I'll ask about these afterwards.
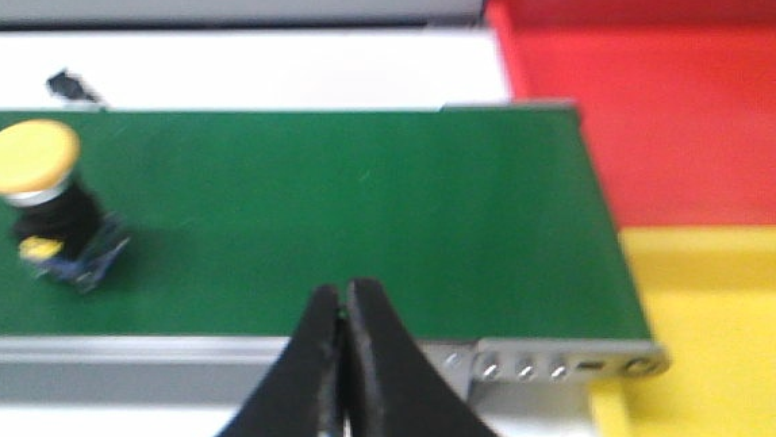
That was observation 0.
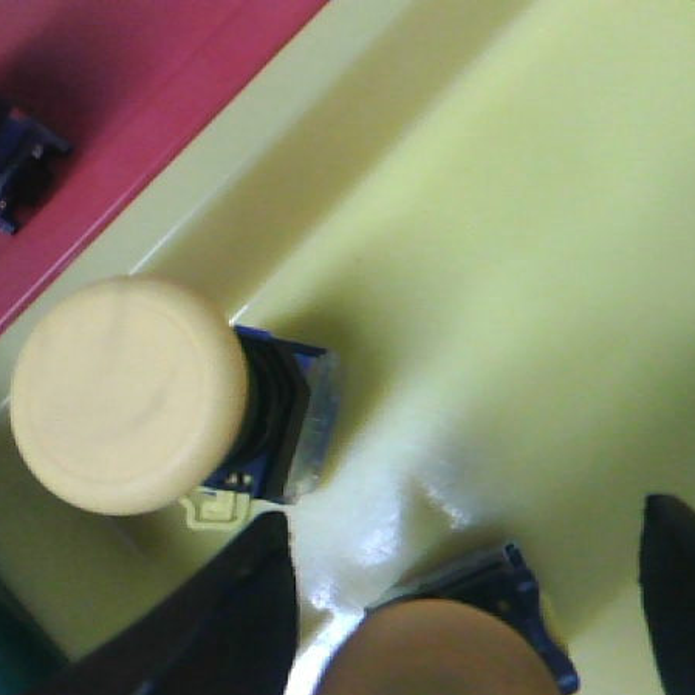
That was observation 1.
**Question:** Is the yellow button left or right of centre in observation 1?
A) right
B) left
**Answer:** B

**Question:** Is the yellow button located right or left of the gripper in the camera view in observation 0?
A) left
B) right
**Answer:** A

